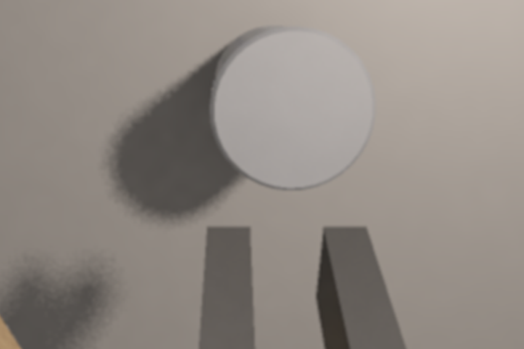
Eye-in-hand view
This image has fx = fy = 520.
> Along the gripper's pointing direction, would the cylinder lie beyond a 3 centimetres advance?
Yes.
